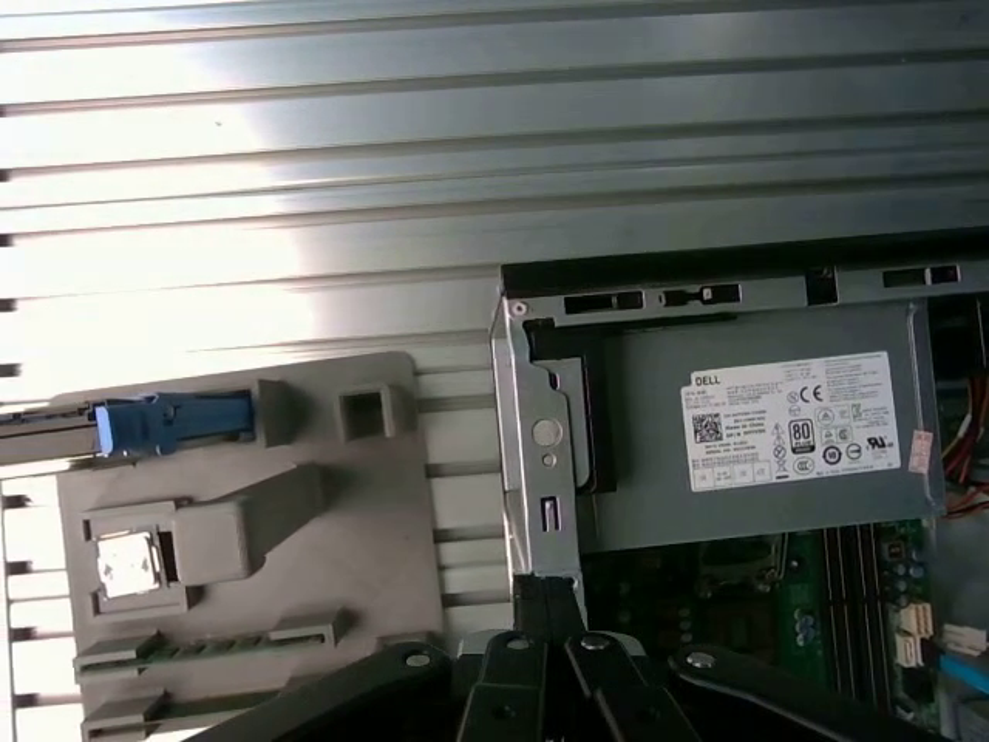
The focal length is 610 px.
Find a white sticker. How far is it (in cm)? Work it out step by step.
Pixel: (770, 424)
Opposite edges: (684, 433), (893, 410)
Size in pixels = √((893 - 684)² + (433 - 410)²) = 210 px
Physical size ≈ 7.8 cm
Distance = focal length · physical size / size in pixels = 610 · 7.8 / 210 = 22.7 cm
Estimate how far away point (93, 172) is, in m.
0.37
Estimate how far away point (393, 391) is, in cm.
34.2
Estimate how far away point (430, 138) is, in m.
0.38
